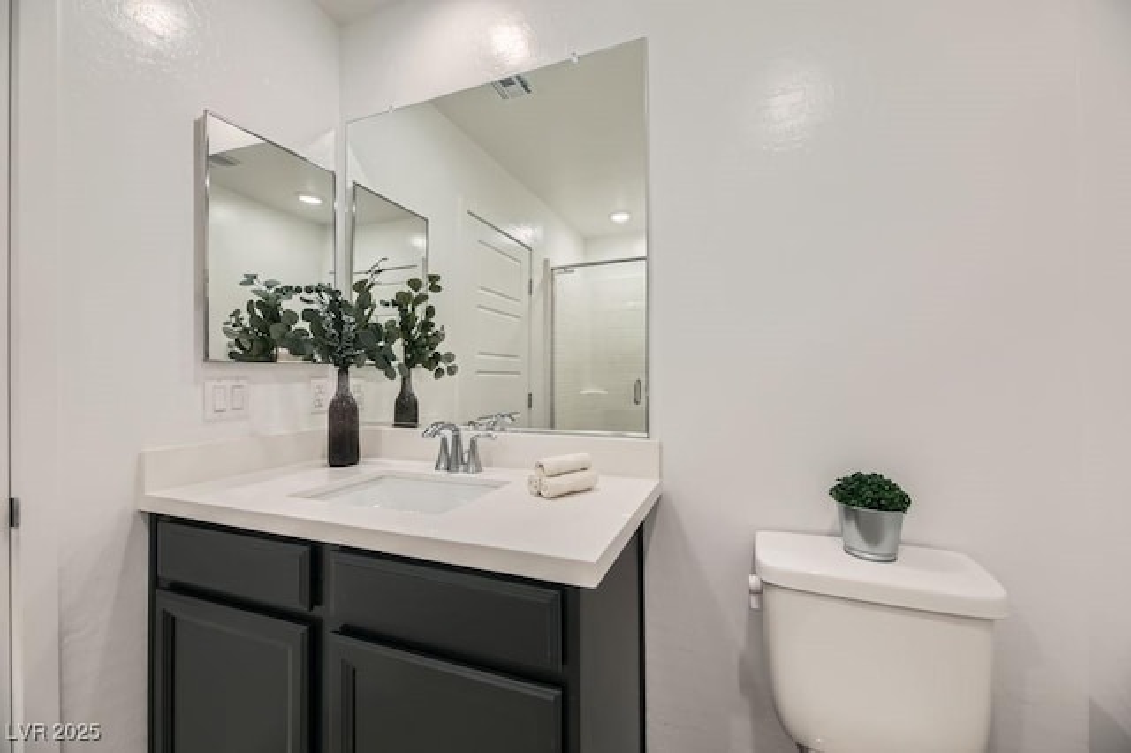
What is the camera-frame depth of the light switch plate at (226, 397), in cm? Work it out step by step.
Edges: (203, 400), (249, 400)
Real size across the line of sight ≈ 12.1 cm
Size in the image = 249 − 203 = 46 px
Focal length ≈ 470 px
Depth = focal length × real size ÷ size in the image = 470 × 12.1 ÷ 46 = 123.6 cm
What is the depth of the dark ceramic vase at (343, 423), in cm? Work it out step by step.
Edges: (344, 367), (343, 467)
Real size across the line of sight ≈ 29.9 cm
Size in the image = √((344 − 343)² + (467 − 367)²) = 100 px
Depth = focal length × real size ÷ size in the image = 470 × 29.9 ÷ 100 = 140.5 cm
